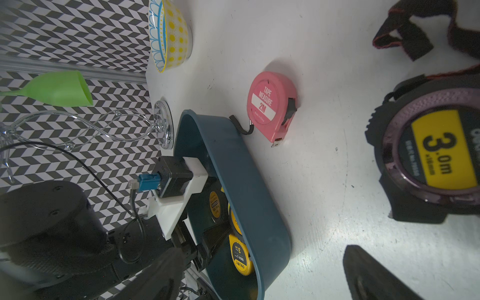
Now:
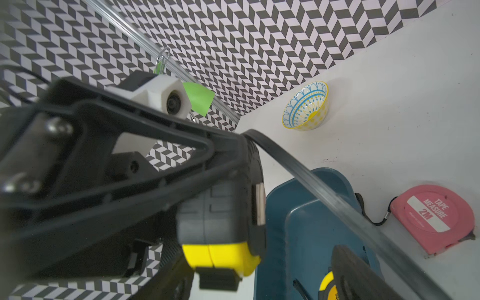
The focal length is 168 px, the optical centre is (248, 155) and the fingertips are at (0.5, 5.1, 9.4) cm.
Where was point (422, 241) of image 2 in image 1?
[266, 134]
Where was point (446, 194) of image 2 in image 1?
[267, 77]
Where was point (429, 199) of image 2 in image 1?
[261, 91]
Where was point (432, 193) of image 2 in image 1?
[261, 83]
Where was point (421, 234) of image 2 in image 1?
[264, 128]
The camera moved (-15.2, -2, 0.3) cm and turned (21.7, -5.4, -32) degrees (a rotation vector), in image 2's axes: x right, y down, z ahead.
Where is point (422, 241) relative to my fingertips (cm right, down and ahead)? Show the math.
Match in image 1: (266, 134)
Lens distortion: small
With the camera's turn undone = (266, 134) rotated by (-21.7, 5.4, 32) degrees = (273, 214)
Disparity in x = 273 - 422 = -149 px
Pixels from centre = 273 - 248 = 25 px
Depth = (focal length × move right - pixels from centre × move ahead) / disparity = (168 × (-15.2) - 25 × 0.3) / (-149) = (-2553.6 - 7.5) / (-149) = -2561.1 / (-149) = 17.2 cm
Right of the camera ≈ 17.8 cm
Down from the camera ≈ 8.2 cm
Offset = (right, down, depth) - fingertips = (17.8, 8.2, 17.2) - (0.5, 5.1, 9.4) = (17.3, 3.1, 7.8) cm
If I closed now, would that point be between the fingertips? no
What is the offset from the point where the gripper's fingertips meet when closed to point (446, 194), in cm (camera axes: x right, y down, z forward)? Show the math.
Match in image 1: (267, 77)
Lens distortion: small
With the camera's turn undone = (267, 77) rotated by (-21.7, 5.4, 32) degrees = (300, 166)
Disparity in x = 300 - 446 = -146 px
Pixels from centre = 300 - 248 = 52 px
Depth = (focal length × move right - pixels from centre × move ahead) / disparity = (168 × (-15.2) - 52 × 0.3) / (-146) = (-2553.6 - 15.6) / (-146) = -2569.2 / (-146) = 17.6 cm
Right of the camera ≈ 20.8 cm
Down from the camera ≈ 3.8 cm
Offset = (right, down, depth) - fingertips = (20.8, 3.8, 17.6) - (0.5, 5.1, 9.4) = (20.3, -1.3, 8.2) cm
If I closed now, would that point be between the fingertips? no
